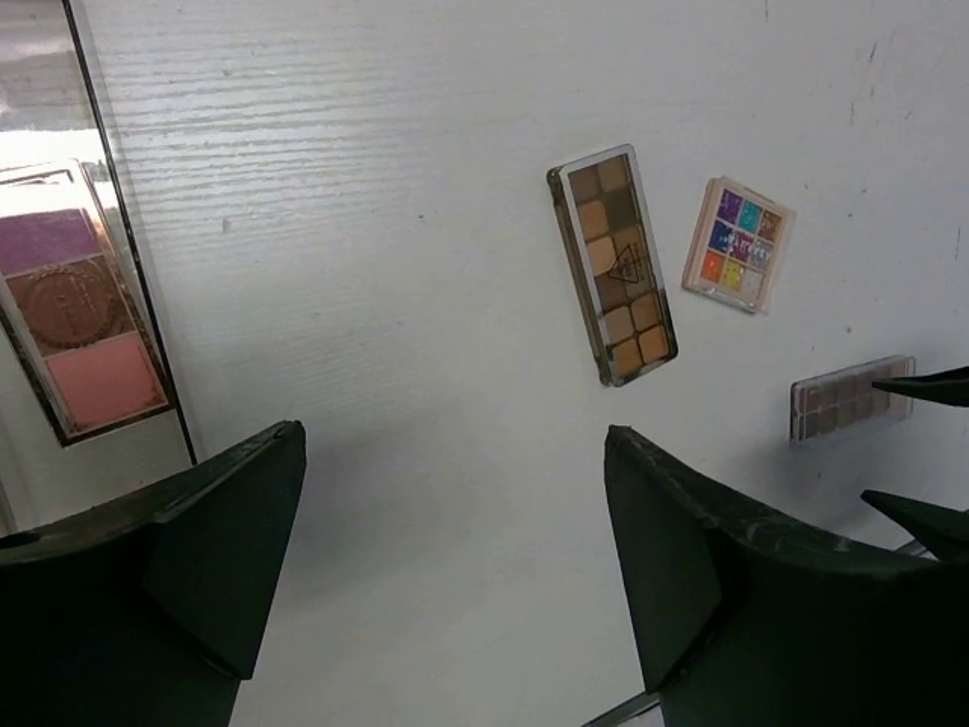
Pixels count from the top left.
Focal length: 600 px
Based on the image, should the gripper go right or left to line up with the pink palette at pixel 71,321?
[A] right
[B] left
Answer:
[B] left
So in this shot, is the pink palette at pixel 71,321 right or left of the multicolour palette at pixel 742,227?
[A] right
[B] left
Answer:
[B] left
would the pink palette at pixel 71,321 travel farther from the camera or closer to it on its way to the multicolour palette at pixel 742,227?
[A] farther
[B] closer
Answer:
[A] farther
